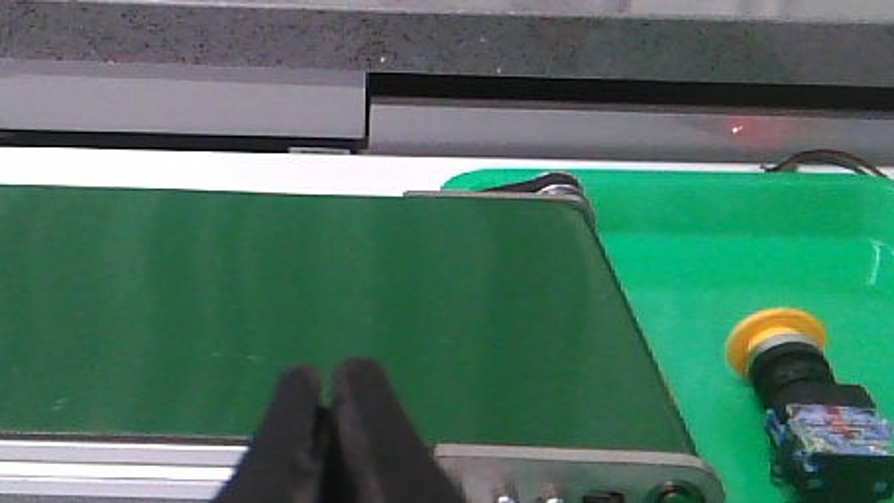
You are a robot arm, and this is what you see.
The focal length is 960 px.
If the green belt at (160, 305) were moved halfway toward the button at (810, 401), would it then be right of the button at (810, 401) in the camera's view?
No.

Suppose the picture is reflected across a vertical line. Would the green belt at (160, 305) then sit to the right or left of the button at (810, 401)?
Right.

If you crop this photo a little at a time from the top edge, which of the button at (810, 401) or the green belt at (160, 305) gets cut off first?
The green belt.

